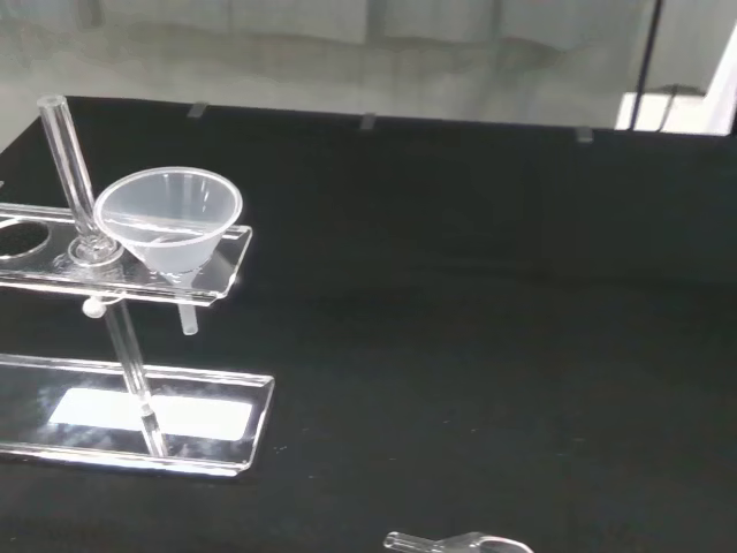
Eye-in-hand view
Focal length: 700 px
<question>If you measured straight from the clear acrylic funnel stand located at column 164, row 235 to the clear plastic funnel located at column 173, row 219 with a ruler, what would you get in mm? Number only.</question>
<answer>15</answer>
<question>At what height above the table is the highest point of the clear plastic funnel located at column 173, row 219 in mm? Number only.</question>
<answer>216</answer>
